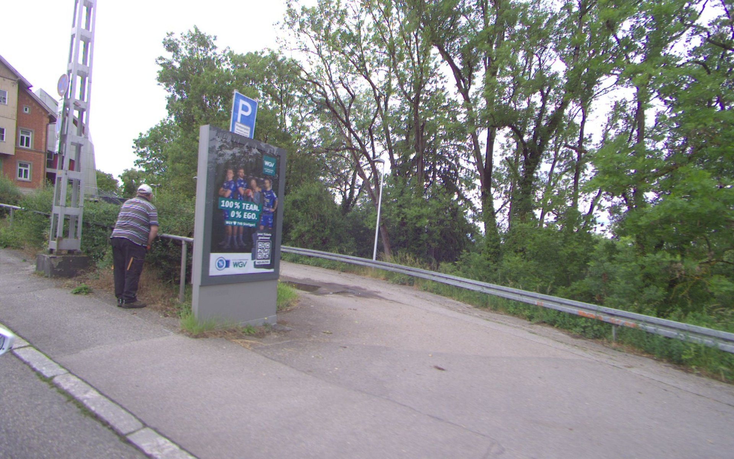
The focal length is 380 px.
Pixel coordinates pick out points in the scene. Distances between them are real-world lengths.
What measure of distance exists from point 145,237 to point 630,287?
9547mm

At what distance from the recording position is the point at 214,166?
4.61m

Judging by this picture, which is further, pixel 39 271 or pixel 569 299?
pixel 569 299

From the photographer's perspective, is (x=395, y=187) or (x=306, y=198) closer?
(x=306, y=198)

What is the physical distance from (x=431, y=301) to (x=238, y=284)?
7516 millimetres

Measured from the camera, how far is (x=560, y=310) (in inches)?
369

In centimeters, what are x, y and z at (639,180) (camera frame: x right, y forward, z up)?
(716, 996, 150)

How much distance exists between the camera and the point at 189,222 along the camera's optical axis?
20.0 feet

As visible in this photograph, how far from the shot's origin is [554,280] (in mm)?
11865

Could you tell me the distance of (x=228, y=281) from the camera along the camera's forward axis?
4.85 meters

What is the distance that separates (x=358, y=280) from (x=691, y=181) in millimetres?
10733

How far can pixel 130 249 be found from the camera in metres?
5.12

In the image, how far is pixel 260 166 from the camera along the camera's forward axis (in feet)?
17.3

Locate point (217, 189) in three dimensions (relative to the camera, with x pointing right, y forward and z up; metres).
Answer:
(-1.86, 4.64, 0.59)

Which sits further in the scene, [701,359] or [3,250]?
[3,250]

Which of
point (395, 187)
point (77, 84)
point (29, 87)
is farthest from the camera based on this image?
point (29, 87)

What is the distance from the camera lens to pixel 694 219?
837cm

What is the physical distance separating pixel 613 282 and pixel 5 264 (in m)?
12.9

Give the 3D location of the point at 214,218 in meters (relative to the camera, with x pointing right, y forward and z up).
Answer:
(-1.88, 4.60, 0.24)

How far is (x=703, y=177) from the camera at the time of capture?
26.7ft

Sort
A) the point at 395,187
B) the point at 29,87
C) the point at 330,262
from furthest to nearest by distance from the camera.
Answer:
the point at 29,87, the point at 395,187, the point at 330,262

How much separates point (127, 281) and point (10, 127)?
4691cm

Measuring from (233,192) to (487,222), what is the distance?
55.5 feet
